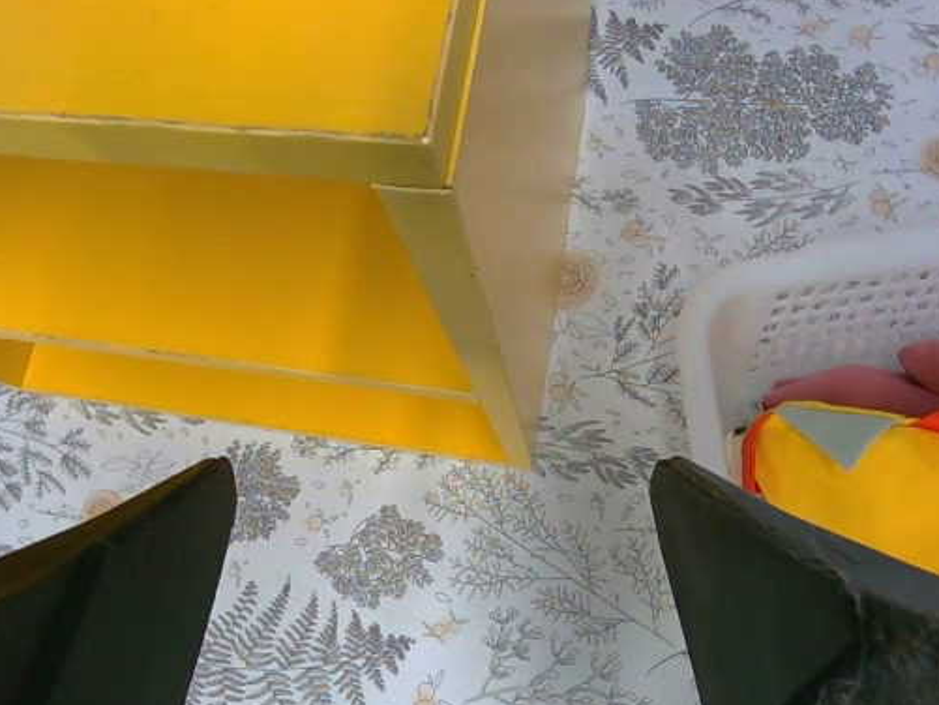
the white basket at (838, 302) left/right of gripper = Right
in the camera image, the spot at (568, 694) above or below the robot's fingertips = Below
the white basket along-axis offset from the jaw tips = 171 mm
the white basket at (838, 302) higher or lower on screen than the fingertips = Higher
